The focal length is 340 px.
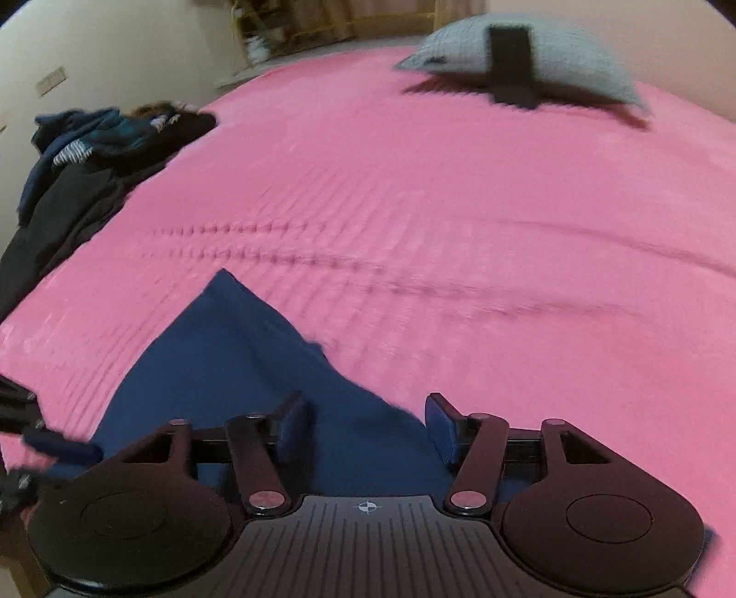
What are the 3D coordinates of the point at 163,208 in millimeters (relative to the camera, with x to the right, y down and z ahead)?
(-291, -154, 398)

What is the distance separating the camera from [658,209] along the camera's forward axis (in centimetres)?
25.8

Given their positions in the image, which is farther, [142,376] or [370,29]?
[370,29]

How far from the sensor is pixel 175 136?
0.538m

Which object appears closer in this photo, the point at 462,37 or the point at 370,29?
the point at 462,37

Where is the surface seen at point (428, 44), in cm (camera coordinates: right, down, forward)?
(9.9, -48.4, 46.0)

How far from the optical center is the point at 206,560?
1.52 inches

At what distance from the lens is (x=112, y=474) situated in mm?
53

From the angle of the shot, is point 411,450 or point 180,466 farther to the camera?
point 411,450

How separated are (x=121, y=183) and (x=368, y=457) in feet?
2.101

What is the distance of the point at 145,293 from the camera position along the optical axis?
10.95 inches

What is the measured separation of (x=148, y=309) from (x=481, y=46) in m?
0.587

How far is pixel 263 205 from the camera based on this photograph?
34.1cm

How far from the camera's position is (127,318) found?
10.20 inches

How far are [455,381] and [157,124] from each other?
71.5 cm

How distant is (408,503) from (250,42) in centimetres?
206.4

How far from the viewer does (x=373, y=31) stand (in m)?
1.262

